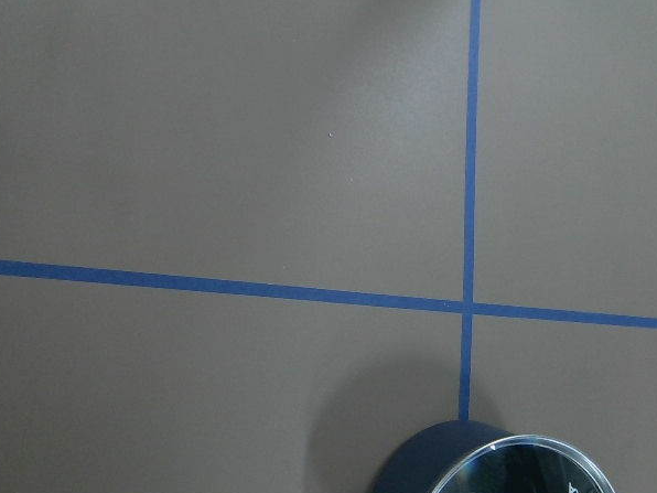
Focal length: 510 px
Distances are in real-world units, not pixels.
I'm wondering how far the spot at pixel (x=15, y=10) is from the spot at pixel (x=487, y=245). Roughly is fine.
407 millimeters.
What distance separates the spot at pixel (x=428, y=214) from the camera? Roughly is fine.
437 millimeters.
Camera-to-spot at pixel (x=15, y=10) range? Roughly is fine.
366 millimeters.
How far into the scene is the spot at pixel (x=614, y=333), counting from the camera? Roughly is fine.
477 millimeters.
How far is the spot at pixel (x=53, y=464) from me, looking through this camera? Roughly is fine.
341 millimeters.
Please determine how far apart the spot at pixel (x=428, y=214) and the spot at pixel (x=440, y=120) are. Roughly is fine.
85 millimeters.
